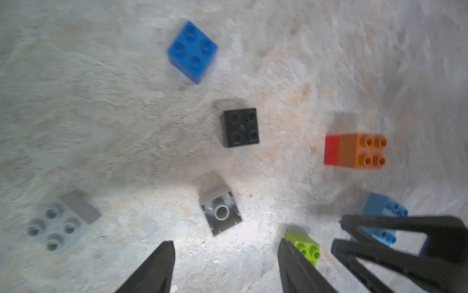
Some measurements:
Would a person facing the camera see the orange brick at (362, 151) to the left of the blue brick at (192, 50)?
yes
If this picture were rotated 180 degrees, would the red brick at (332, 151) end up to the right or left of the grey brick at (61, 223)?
left
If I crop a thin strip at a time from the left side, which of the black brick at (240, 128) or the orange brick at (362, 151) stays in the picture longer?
the orange brick
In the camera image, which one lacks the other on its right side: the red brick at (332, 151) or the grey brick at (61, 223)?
the red brick
